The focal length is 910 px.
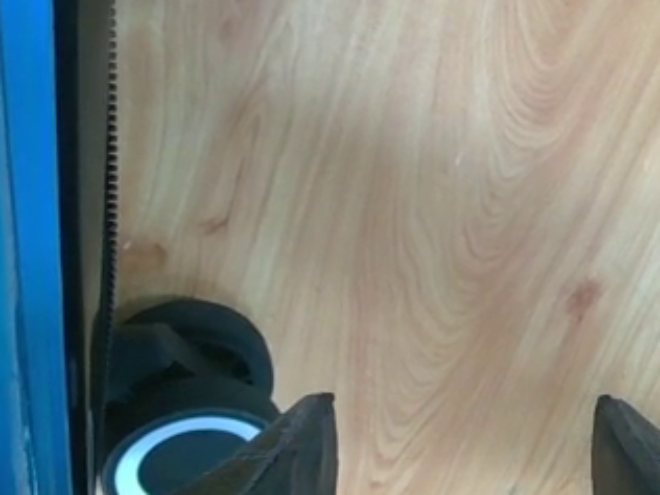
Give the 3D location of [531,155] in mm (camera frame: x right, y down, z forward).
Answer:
(70, -32, 310)

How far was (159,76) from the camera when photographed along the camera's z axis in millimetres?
274

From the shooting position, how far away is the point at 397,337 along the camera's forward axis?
324mm

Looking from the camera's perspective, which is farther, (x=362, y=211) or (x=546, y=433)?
(x=546, y=433)

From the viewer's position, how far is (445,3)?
28.4 centimetres

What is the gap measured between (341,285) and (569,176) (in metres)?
0.09

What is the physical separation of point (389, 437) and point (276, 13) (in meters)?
0.16

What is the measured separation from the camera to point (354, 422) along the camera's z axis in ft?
1.09

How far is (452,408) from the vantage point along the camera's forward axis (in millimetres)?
341

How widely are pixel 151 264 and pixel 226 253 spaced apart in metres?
0.02

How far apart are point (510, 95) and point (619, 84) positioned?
0.135ft

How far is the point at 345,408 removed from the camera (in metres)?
0.33

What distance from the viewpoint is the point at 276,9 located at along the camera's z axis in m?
0.27

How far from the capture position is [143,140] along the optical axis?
27.9cm

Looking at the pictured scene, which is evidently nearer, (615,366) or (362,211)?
(362,211)

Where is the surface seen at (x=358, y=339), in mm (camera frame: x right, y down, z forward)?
(11, 33, 320)

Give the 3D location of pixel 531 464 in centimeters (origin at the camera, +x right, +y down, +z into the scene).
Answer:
(8.3, 9.0, 36.0)

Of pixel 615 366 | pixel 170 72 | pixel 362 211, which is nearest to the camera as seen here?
pixel 170 72

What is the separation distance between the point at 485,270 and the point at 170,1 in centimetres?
13.8

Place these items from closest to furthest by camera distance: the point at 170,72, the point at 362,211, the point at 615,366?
the point at 170,72 → the point at 362,211 → the point at 615,366

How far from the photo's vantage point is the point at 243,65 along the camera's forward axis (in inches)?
10.92

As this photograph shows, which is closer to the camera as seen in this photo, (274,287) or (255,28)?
(255,28)

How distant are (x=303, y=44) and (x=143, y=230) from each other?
0.07 metres
